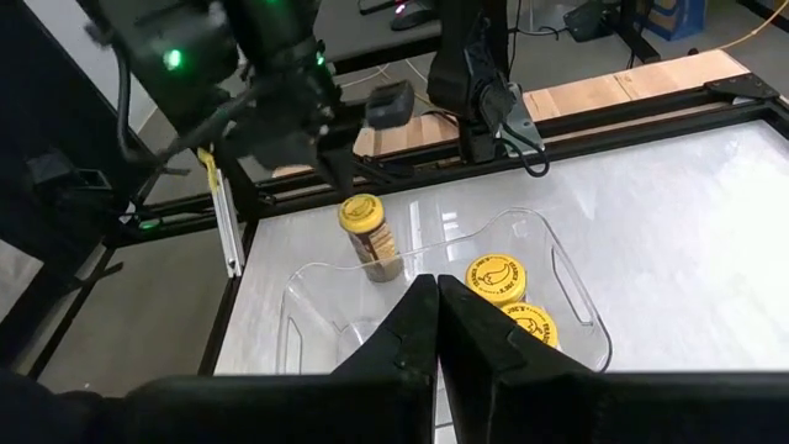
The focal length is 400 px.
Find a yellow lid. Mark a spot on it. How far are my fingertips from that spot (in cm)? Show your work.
Where the fingertips would meet: at (439, 291), depth ≈ 10.9 cm
Yellow lid: at (497, 271), depth ≈ 33.1 cm
Forward = object depth - fingertip depth = 33.1 - 10.9 = 22.2 cm
Right of the fingertips ≈ 7.0 cm
Down from the fingertips ≈ 2.2 cm
Distance = √(forward² + right² + down²) = √(22.2² + 7.0² + 2.2²) = 23.4 cm
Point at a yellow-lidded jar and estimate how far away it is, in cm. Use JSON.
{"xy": [363, 221], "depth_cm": 40.3}
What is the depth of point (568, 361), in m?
0.062
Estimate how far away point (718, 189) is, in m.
0.459
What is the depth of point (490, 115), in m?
0.515
